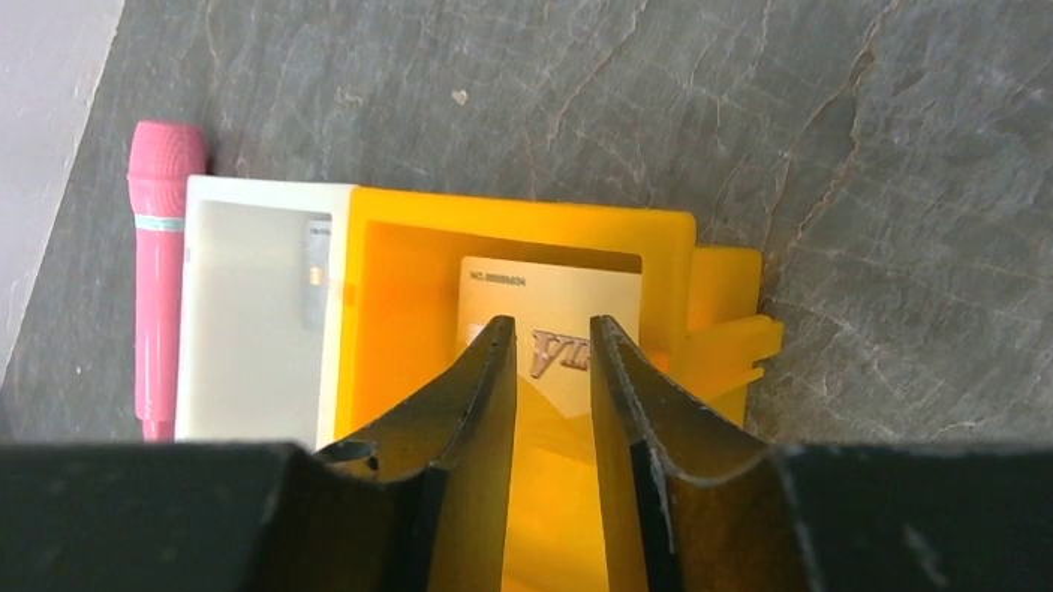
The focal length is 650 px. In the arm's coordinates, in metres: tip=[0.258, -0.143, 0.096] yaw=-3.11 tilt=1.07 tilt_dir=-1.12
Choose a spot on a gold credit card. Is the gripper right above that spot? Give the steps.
Gold credit card: pixel (550, 296)
Where the gripper would land: (712, 314)
Offset right in the picture ~ -0.036 m
Offset up in the picture ~ 0.007 m
Picture right, in the arm's axes = (cos(yaw), sin(yaw)) = (cos(-3.11), sin(-3.11)) = (-1.000, -0.032)
Picture up, in the arm's axes = (-sin(yaw), cos(yaw)) = (0.032, -1.000)
Move = offset right * picture right + offset up * picture up = -0.036 * (-1.000, -0.032) + 0.007 * (0.032, -1.000) = (0.036, -0.006) m
Goal = tip + move = (0.258, -0.143) + (0.036, -0.006) = (0.294, -0.149) m
Length of the move = sqrt(0.036**2 + (-0.006)**2) = 0.036 m
Lined up (within 0.02 m)? 0.036 >= 0.02, so no
